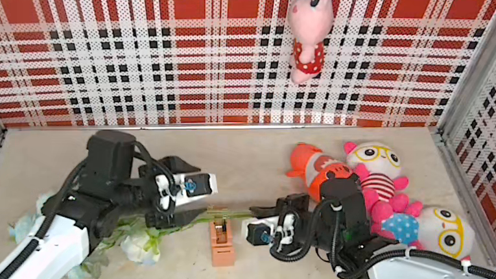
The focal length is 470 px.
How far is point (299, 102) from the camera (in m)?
1.251
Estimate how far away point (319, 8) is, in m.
0.906
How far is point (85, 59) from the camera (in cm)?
112.3
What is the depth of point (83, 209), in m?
0.598
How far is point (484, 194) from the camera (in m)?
1.132
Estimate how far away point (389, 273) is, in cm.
63.5
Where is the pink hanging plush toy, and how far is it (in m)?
(310, 12), 0.914 m
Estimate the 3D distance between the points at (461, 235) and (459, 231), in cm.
0.9
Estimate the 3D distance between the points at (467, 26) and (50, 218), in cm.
97.9
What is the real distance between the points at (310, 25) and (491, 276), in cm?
59.4
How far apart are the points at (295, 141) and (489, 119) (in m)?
0.450
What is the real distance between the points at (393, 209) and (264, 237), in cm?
39.1
